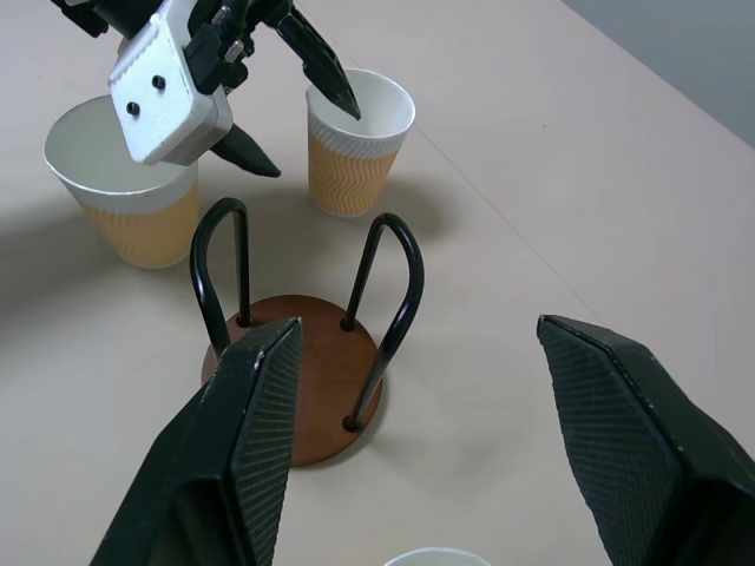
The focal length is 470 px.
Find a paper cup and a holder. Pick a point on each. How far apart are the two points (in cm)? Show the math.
Paper cup: at (352, 153), depth ≈ 30.1 cm
Holder: at (345, 366), depth ≈ 29.0 cm
Gap in the image plane ≈ 13.5 cm
Depth gap = 30.1 - 29.0 = 1.1 cm
Straight-line distance = sqrt(gap in the image plane^2 + depth gap^2) = sqrt(13.5^2 + 1.1^2) = 13.5 cm
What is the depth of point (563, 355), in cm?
9.4
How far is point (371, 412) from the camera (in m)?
0.278
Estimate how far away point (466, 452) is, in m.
0.280
